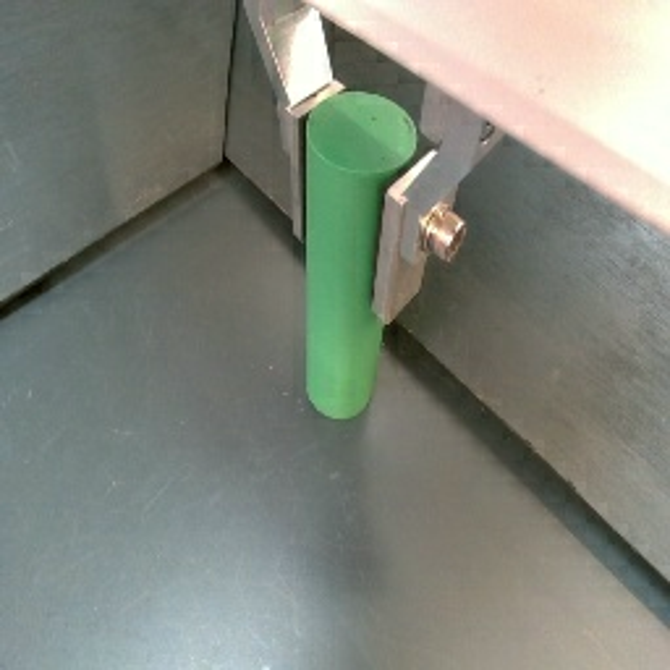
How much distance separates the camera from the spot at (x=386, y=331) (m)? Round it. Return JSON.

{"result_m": 0.21}

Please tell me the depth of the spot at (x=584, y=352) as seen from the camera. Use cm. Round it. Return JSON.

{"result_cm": 16}

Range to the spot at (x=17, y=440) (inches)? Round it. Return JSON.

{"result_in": 7}

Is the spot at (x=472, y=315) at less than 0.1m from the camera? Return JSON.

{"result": false}

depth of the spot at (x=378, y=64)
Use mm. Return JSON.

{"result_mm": 211}

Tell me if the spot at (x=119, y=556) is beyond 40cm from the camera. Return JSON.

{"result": false}

